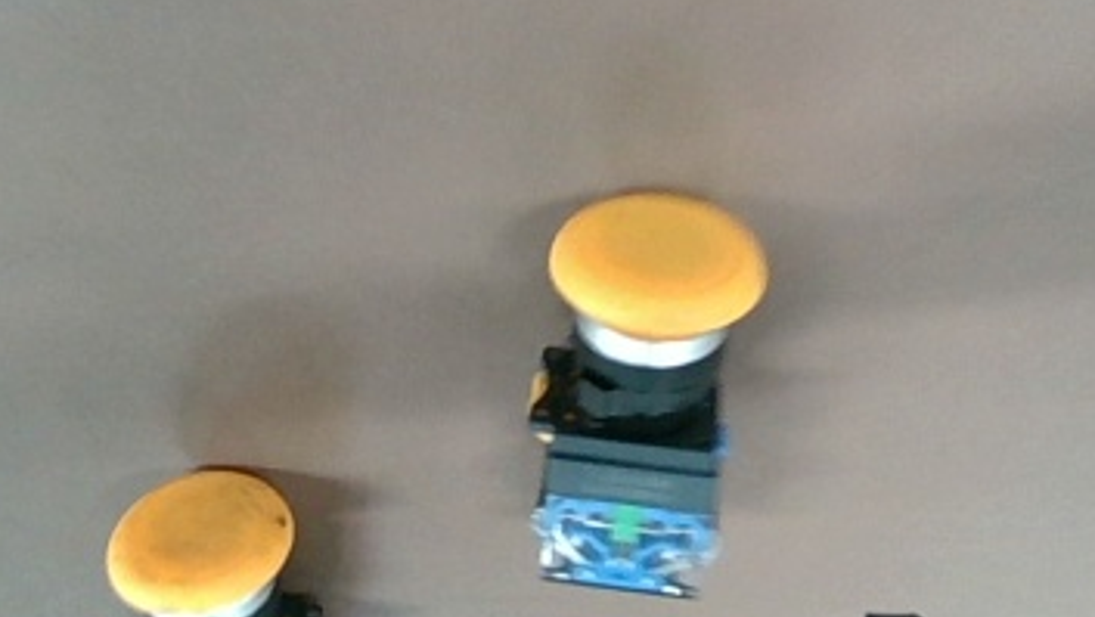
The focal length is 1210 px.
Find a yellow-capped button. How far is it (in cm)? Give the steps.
Position in the image: (659, 265)
Edges: (550, 266), (764, 266)
Size in the image = 764 − 550 = 214 px
Physical size ≈ 3.9 cm
Depth = focal length × physical size ÷ size in the image = 1210 × 3.9 ÷ 214 = 22.1 cm
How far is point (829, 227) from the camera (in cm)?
23.5
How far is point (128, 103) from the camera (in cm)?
23.4
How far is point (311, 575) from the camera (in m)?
0.29
